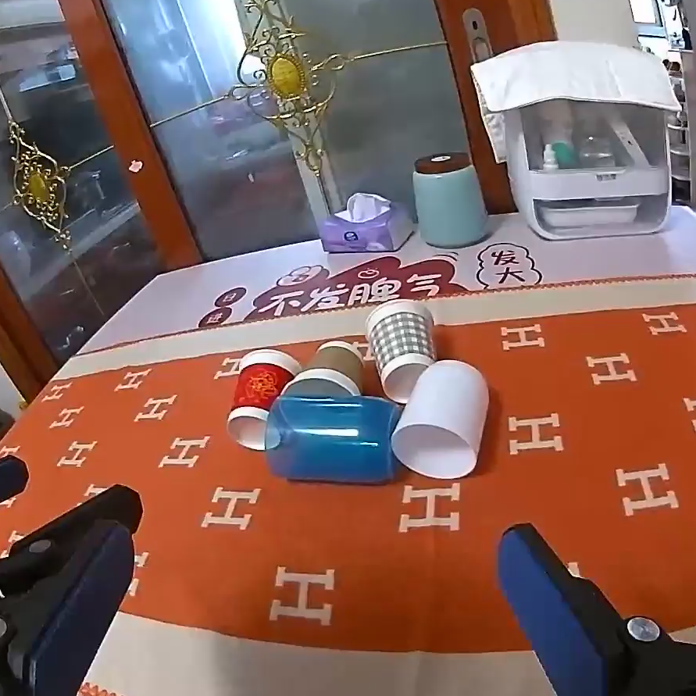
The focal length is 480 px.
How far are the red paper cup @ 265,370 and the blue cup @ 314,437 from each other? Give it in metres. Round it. 0.11 metres.
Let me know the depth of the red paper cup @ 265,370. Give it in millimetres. 469 millimetres.
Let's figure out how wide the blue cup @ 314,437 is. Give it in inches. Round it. 3 inches.
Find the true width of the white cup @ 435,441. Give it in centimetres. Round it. 6 centimetres.
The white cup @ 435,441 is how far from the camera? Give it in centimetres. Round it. 36 centimetres.
